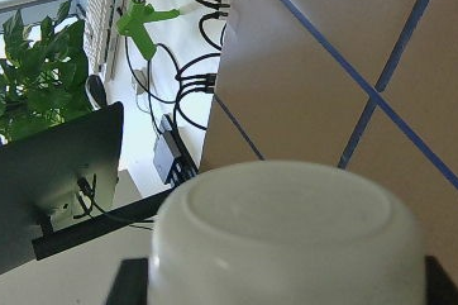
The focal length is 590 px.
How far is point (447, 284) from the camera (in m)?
0.13
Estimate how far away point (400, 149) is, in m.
0.54
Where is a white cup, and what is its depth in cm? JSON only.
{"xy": [287, 265], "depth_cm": 10.4}
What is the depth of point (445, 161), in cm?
49.4
